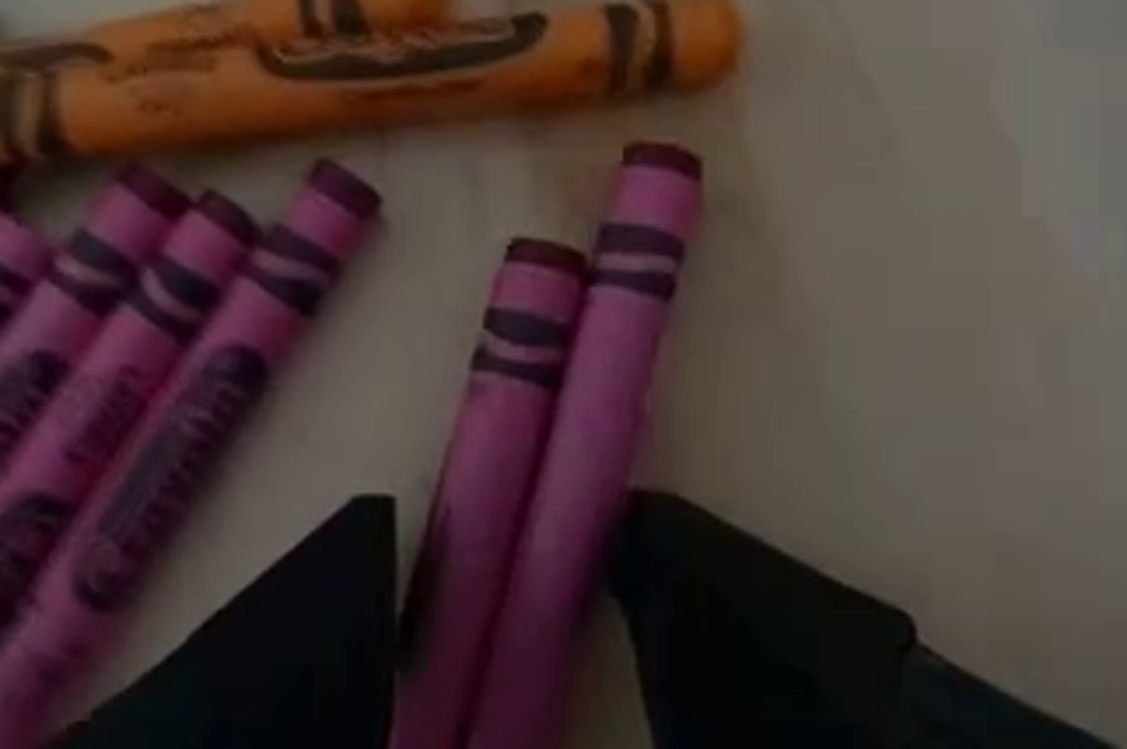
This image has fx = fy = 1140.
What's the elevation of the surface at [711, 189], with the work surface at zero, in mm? roughly 0 mm
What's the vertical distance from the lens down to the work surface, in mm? roughly 116 mm
